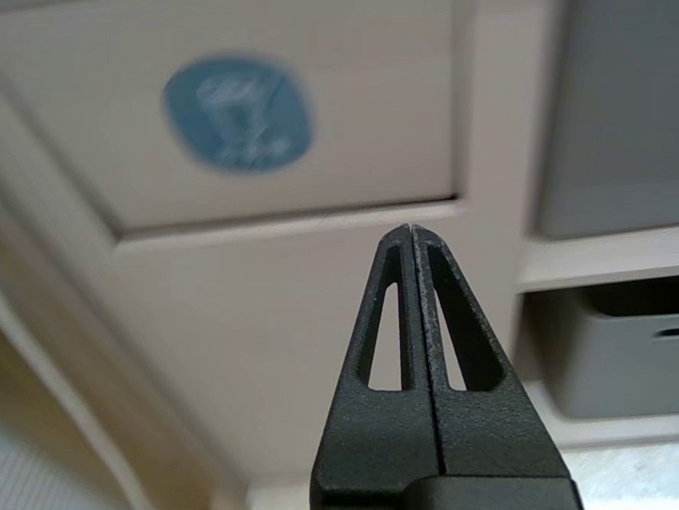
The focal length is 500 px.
the spot at pixel (x=544, y=155) depth estimate - 0.441 m
camera range gap the spot at pixel (x=661, y=505) over the blue oval bin sticker near (x=236, y=113) - 0.346 m
the spot at pixel (x=7, y=502) or the spot at pixel (x=395, y=194) in front - The spot at pixel (x=395, y=194)
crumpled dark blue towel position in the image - Not in view
